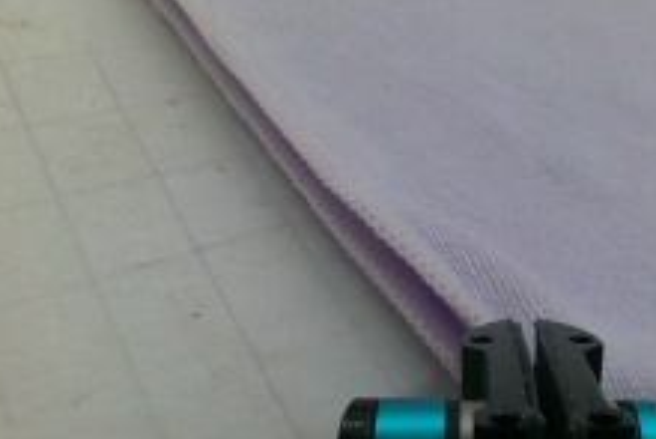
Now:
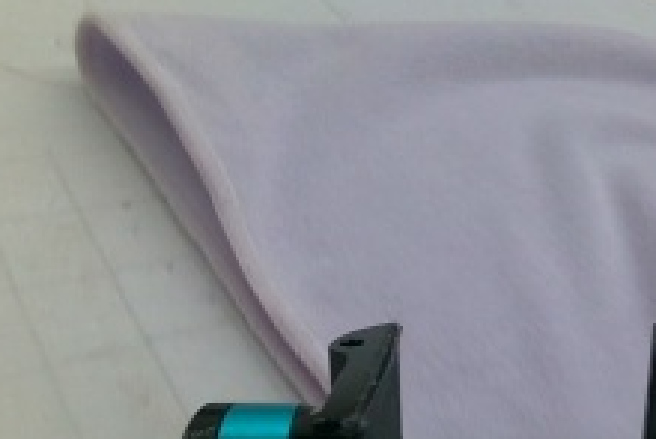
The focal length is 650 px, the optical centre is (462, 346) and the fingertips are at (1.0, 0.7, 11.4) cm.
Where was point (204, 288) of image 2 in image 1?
[257, 190]
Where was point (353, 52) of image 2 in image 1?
out of view
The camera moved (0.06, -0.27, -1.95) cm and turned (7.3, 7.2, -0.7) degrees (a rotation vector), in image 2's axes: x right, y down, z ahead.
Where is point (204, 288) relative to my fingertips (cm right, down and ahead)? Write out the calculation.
In image 1: (257, 190)
Lens distortion: small
With the camera's turn undone = (257, 190) rotated by (-7.3, -7.2, 0.7) degrees = (170, 267)
Disparity in x = 170 − 204 = -34 px
Pixels from centre = 170 − 462 = -292 px
Depth = (focal length × move right − pixels from centre × move ahead) ÷ disparity = (650 × 0.06 − (-292) × (-1.95)) ÷ (-34) = (39 − 569.4) ÷ (-34) = -530.4 ÷ (-34) = 15.6 cm
Right of the camera = (x − centre x) × depth ÷ focal length = (204 − 462) × 15.6 ÷ 650 = -6.2 cm
Down from the camera = (y − centre y) × depth ÷ focal length = (288 − 346) × 15.6 ÷ 650 = -1.4 cm
Offset = (right, down, depth) − fingertips = (-6.2, -1.4, 15.6) − (1.0, 0.7, 11.4) = (-7.2, -2.1, 4.2) cm
Between the fingers? no
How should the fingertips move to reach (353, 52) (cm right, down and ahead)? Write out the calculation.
In image 1: out of view, so can't triangulate
Estimated depth ≈ 24.3 cm
Right of the camera = (x − centre x) × depth ÷ focal length = (353 − 462) × 24.3 ÷ 650 = -4.1 cm
Down from the camera = (y − centre y) × depth ÷ focal length = (52 − 346) × 24.3 ÷ 650 = -11.0 cm
Offset = (right, down, depth) − fingertips = (-4.1, -11.0, 24.3) − (1.0, 0.7, 11.4) = (-5.1, -11.7, 12.9) cm
Between the fingers? no
